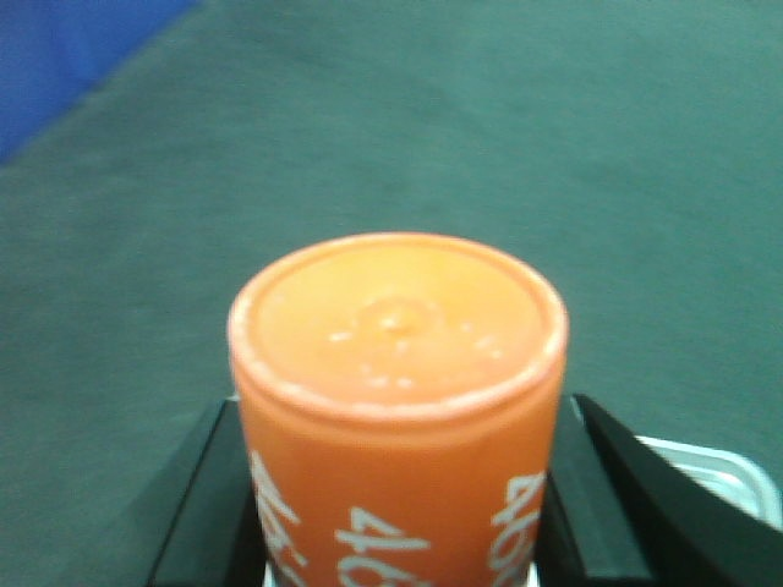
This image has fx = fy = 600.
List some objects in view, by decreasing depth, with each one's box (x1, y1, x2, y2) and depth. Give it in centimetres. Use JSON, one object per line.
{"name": "blue plastic bin", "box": [0, 0, 197, 161], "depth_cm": 44.4}
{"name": "clear plastic container", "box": [527, 437, 783, 587], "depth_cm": 26.4}

